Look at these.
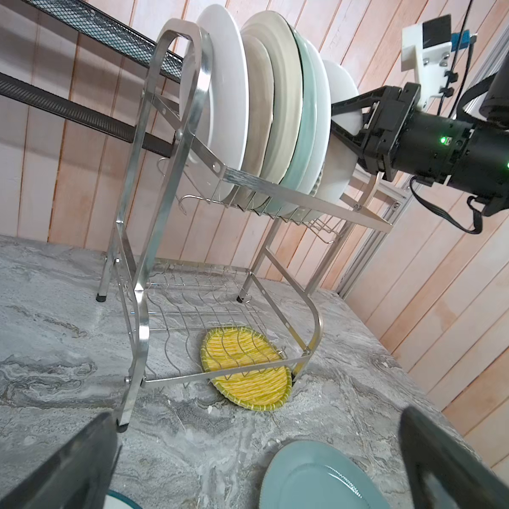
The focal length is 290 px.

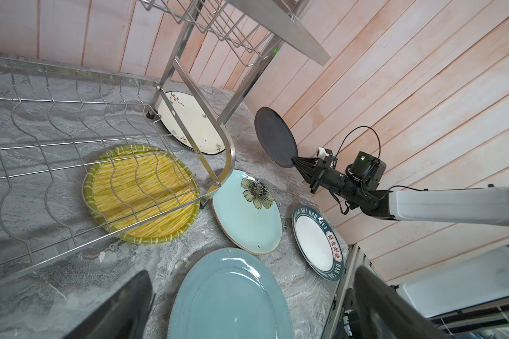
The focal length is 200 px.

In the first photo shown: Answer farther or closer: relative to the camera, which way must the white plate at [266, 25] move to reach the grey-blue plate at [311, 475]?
Farther.
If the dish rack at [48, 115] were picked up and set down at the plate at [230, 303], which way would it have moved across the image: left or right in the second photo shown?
Right.
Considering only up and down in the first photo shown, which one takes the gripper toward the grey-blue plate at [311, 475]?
Down.
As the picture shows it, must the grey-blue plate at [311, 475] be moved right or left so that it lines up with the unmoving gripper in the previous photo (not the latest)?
Left.
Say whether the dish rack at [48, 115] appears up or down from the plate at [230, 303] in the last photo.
Up.
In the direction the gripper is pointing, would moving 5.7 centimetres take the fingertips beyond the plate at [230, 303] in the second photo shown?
No.
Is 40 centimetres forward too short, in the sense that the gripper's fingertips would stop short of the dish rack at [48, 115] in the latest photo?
No.
